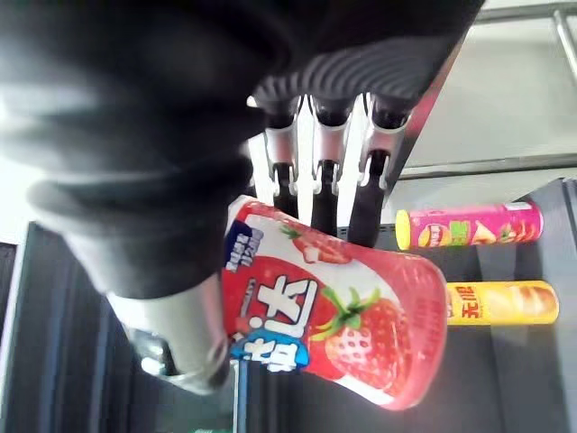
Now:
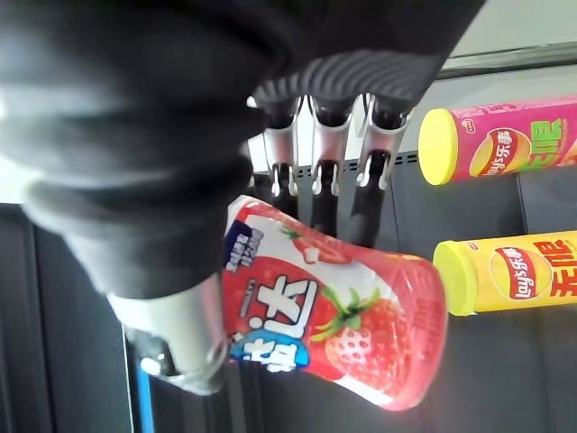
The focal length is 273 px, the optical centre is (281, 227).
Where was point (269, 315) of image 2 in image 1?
moved
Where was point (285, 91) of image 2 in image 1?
on the gripper
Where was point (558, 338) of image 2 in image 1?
[506, 362]
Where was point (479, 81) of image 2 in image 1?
[451, 179]
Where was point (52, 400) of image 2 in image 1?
[133, 385]
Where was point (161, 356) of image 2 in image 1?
on the gripper
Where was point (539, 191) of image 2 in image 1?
[488, 256]
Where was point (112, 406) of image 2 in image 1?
[177, 394]
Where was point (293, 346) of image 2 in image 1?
moved
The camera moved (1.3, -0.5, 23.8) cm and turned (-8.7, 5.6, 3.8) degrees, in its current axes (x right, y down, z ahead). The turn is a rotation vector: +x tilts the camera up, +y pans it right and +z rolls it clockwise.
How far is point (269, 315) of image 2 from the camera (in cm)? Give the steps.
In image 1: it moved, so can't triangulate
Estimated depth ≈ 9.5 cm
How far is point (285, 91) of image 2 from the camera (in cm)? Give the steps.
In image 1: it moves with the camera, so can't triangulate
Estimated depth ≈ 8.5 cm
